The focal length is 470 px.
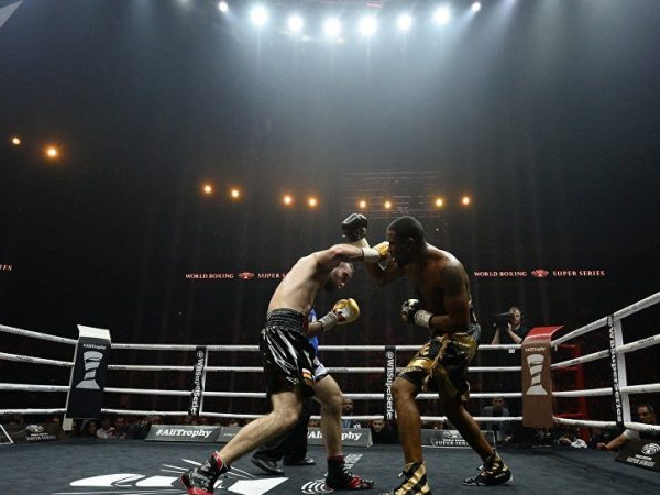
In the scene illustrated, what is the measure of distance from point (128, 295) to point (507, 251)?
11.9m

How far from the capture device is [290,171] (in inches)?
583

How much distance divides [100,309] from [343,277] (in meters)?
14.0

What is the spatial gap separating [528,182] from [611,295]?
4.15m

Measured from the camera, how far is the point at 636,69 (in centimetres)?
950

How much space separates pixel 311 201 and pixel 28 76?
25.8ft

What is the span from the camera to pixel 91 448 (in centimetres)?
397

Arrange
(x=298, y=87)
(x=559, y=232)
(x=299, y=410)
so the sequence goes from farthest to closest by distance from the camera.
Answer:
(x=559, y=232) > (x=298, y=87) > (x=299, y=410)

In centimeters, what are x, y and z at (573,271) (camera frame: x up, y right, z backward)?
(-72, 735, -1352)

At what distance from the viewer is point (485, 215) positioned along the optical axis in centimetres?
1490

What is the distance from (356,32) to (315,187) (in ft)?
17.3

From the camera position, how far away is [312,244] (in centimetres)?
1526

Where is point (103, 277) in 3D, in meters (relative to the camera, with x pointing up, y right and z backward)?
(-0.94, -6.94, -15.24)

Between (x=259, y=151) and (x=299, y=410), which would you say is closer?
(x=299, y=410)

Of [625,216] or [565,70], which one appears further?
[625,216]

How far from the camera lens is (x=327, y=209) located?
608 inches

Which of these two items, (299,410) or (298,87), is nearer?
(299,410)

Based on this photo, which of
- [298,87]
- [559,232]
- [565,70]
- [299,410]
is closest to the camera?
[299,410]

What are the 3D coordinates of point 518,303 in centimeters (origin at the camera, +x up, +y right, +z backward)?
(-168, 569, -1366)

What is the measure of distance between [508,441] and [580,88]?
8.88 meters

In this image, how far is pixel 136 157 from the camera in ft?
44.9

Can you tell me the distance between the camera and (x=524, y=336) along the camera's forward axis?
5.78 metres

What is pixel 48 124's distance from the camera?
12.4 m
